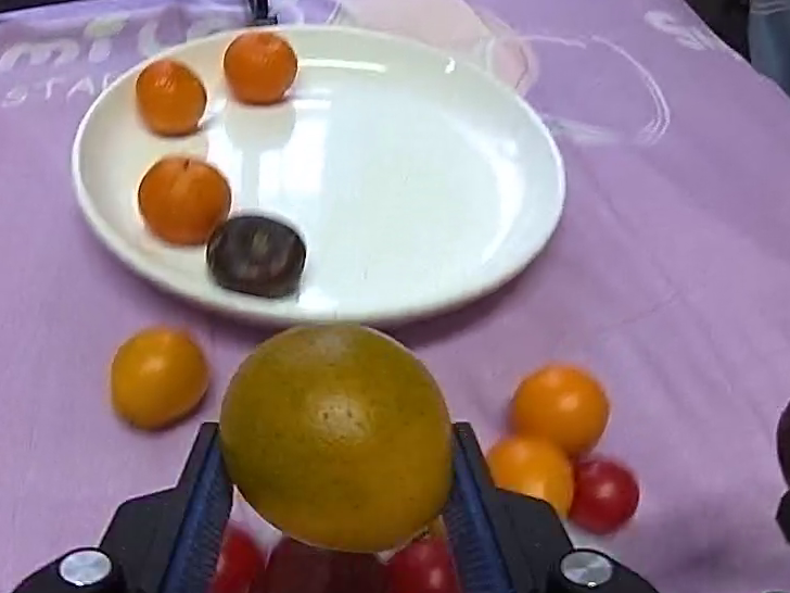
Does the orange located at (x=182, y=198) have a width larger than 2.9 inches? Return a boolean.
False

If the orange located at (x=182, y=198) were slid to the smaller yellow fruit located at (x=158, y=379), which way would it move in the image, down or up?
down

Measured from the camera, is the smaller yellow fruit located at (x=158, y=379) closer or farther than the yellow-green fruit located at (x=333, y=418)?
farther

